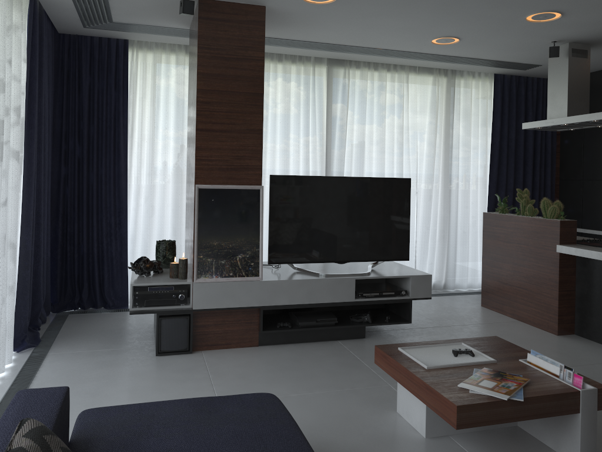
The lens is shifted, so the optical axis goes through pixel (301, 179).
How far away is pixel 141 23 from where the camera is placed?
4.42m

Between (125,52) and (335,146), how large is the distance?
234cm

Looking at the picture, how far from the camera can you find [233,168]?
3.83 meters

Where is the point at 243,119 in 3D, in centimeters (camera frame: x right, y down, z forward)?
(-43, -44, 385)

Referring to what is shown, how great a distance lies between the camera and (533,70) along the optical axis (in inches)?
233

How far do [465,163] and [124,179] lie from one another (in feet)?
12.4

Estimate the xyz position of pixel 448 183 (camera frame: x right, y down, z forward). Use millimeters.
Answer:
(1701, 50, 5997)

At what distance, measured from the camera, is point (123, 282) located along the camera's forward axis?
497 cm

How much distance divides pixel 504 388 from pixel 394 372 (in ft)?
1.87

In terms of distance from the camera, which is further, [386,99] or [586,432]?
[386,99]

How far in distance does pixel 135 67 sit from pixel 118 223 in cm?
152

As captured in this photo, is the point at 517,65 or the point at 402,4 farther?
the point at 517,65

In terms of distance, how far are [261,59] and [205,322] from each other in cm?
198

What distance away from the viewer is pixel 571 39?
4.60 meters

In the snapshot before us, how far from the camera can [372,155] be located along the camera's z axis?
5756 millimetres

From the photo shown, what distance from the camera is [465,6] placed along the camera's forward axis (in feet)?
12.5

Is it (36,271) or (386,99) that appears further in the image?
(386,99)

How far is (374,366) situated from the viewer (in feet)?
11.6

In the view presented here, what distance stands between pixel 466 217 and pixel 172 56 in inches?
147

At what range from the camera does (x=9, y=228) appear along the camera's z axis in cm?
339

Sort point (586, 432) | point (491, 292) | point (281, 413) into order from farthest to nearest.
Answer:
point (491, 292) → point (586, 432) → point (281, 413)

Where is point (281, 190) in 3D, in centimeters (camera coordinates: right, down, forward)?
(-15, 9, 409)

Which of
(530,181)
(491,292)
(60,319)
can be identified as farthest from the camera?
(530,181)
